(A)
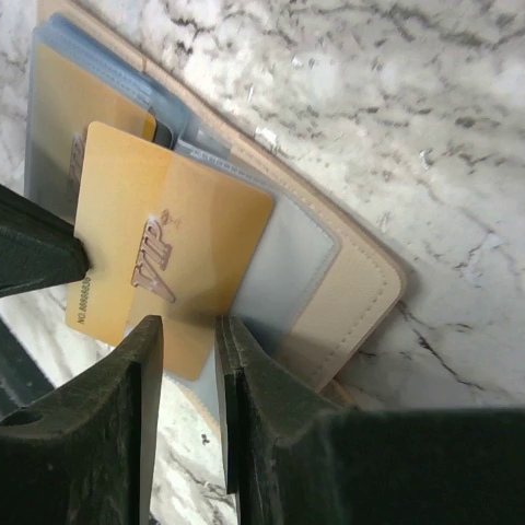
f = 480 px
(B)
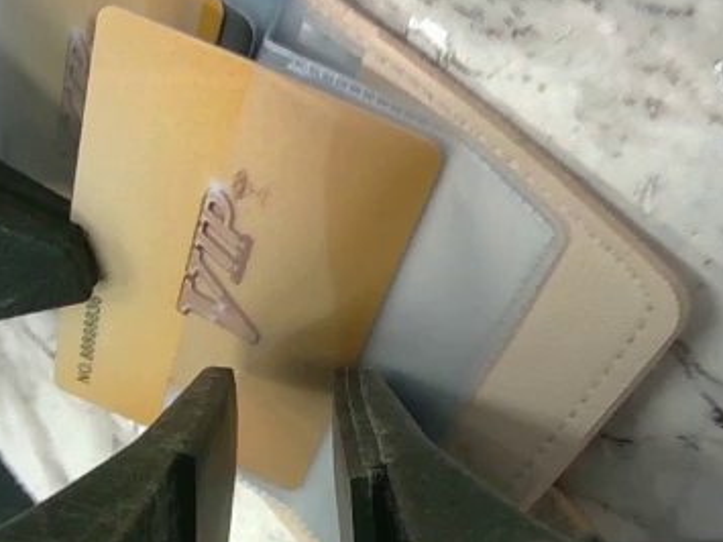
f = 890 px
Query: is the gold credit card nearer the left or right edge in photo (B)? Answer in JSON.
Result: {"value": "left"}
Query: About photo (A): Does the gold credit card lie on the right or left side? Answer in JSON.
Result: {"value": "left"}
